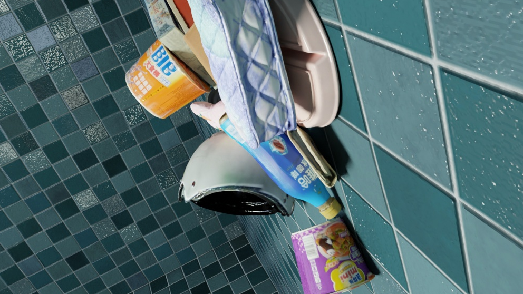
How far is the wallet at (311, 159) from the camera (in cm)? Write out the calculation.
Opposite edges: (293, 130), (334, 185)
Real span: about 9.1 cm
Span in pixels = sqrt((334 - 293)^2 + (185 - 130)^2) = 69 px
Focal length: about 480 px
Distance from the camera = focal length * real span / span in pixels = 480 * 9.1 / 69 = 63.3 cm
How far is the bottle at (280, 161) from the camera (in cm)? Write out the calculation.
Opposite edges: (226, 116), (330, 218)
Real span: about 21.2 cm
Span in pixels = sqrt((330 - 226)^2 + (218 - 116)^2) = 146 px
Distance from the camera = focal length * real span / span in pixels = 480 * 21.2 / 146 = 69.7 cm
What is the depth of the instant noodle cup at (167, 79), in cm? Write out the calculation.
Opposite edges: (140, 56), (191, 102)
Real span: about 13.6 cm
Span in pixels = sqrt((191 - 140)^2 + (102 - 56)^2) = 69 px
Distance from the camera = focal length * real span / span in pixels = 480 * 13.6 / 69 = 94.6 cm
